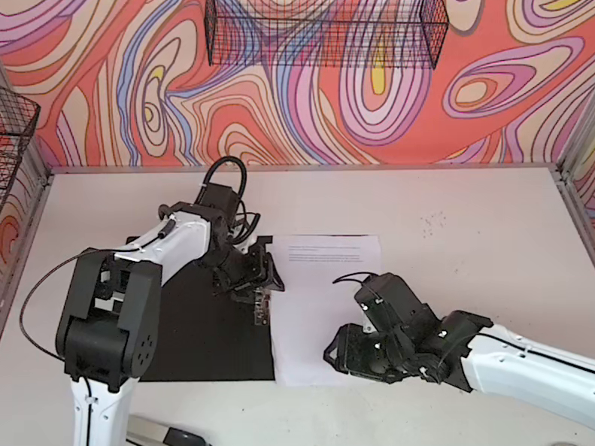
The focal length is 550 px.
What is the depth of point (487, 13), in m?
1.013
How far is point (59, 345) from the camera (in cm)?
59.2
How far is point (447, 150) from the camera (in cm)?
126.3
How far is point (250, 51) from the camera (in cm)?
106.1
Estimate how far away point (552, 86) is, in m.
1.135
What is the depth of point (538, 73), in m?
1.113
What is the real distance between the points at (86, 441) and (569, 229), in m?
0.990
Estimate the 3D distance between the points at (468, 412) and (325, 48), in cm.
70.4
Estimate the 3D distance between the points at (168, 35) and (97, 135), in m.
0.300
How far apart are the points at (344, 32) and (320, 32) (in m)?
0.044
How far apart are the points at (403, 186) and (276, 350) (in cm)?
49.2
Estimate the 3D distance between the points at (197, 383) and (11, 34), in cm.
71.6
